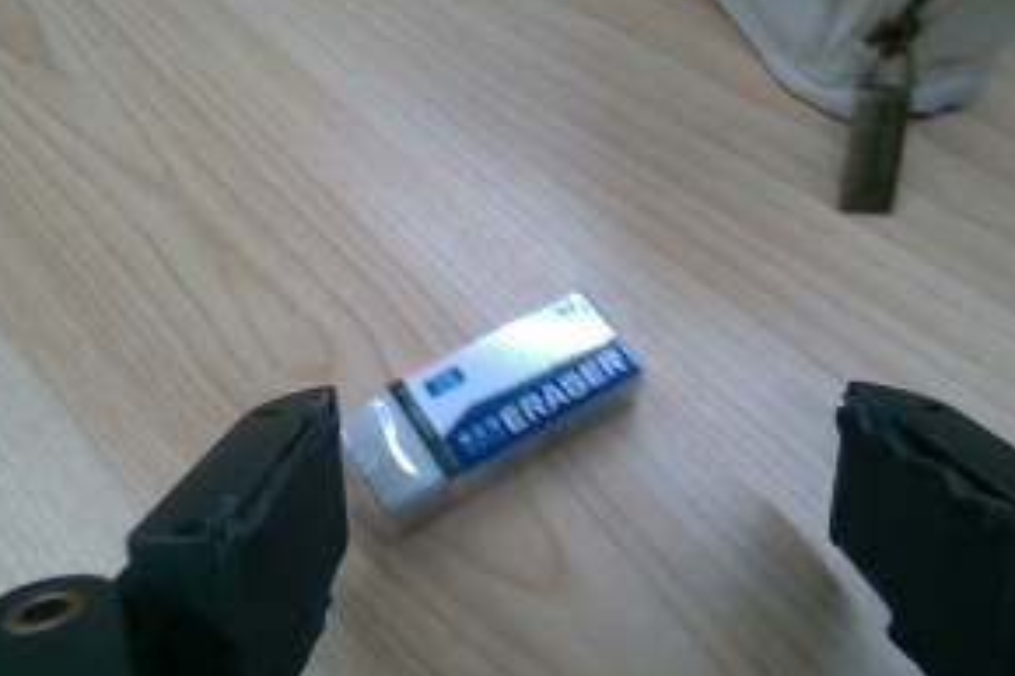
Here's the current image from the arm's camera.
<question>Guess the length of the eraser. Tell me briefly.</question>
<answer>It measures roughly 4.2 cm.</answer>
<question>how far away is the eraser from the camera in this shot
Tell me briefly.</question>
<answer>Approximately 11.1 cm.</answer>
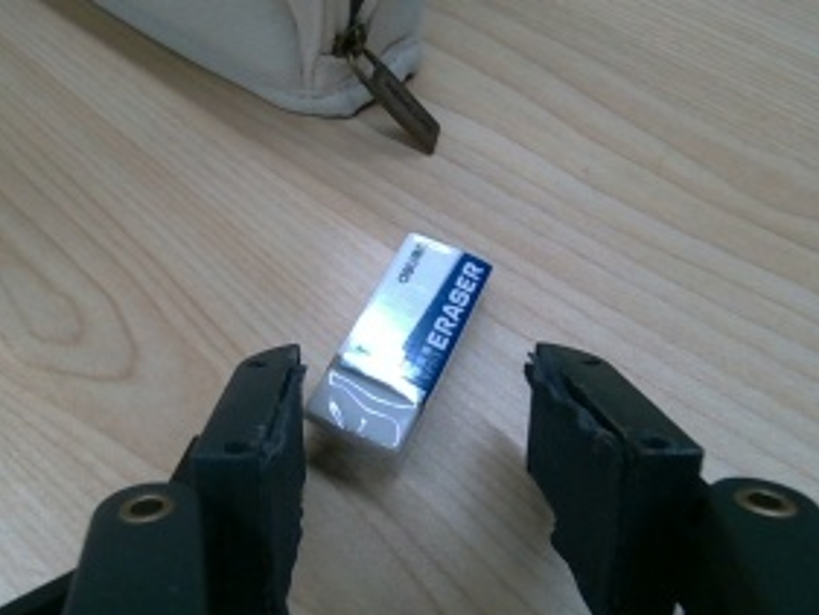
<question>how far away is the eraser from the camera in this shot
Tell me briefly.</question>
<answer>Approximately 9.0 cm.</answer>
